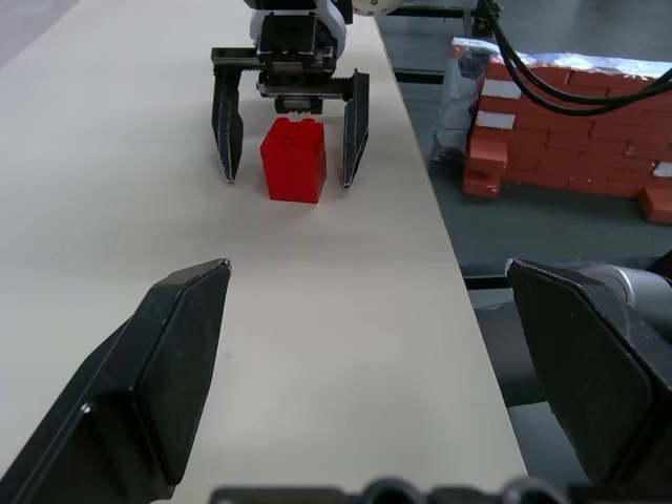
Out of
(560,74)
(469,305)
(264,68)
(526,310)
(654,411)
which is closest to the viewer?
(654,411)

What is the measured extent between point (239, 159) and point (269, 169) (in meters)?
0.04

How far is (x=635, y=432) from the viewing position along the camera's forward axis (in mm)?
62

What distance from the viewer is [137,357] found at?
6.2cm

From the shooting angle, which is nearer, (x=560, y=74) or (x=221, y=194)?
(x=221, y=194)

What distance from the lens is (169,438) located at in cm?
6.7

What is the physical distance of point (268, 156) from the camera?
0.760 feet

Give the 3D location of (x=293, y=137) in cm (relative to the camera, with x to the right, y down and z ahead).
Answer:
(-2.4, -6.5, 23.3)

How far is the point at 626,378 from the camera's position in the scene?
0.206 ft

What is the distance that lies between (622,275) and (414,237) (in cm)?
26.3

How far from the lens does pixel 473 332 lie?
186mm

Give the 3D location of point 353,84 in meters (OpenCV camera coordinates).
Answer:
(0.011, -0.107, 0.262)

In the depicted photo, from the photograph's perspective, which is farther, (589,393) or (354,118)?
(354,118)

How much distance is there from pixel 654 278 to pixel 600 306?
1.288 ft

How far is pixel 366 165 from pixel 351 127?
2.9 cm

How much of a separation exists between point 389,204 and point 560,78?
42.80 inches

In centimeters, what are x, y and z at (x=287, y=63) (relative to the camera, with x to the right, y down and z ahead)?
(-2.8, -11.1, 24.2)

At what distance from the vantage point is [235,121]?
0.27 m

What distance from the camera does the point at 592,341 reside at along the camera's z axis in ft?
0.23

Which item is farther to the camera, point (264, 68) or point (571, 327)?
point (264, 68)

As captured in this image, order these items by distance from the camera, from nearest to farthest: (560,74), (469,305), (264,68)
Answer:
(469,305) → (264,68) → (560,74)

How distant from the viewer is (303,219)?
0.24 meters
